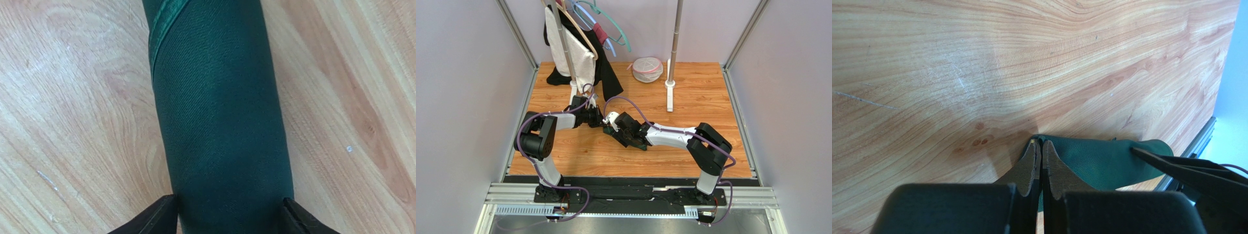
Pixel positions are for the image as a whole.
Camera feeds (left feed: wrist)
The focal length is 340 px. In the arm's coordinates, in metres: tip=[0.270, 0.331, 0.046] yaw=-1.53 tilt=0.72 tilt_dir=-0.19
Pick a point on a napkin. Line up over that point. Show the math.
Napkin: at (218, 120)
Going straight down, the gripper lands at: (225, 204)
Offset right in the picture ≈ -0.003 m
Offset up in the picture ≈ 0.038 m
Picture right, in the arm's axes = (cos(yaw), sin(yaw)) = (cos(-1.53), sin(-1.53)) = (0.041, -0.999)
Picture up, in the arm's axes = (-sin(yaw), cos(yaw)) = (0.999, 0.041)
Move = offset right · picture right + offset up · picture up = -0.003 · (0.041, -0.999) + 0.038 · (0.999, 0.041) = (0.038, 0.005) m
Target = tip + move = (0.270, 0.331) + (0.038, 0.005) = (0.308, 0.336) m
Distance to move = √(0.038² + 0.005²) = 0.038 m
Already lined up (within 0.02 m)? 0.038 ≥ 0.02, so no
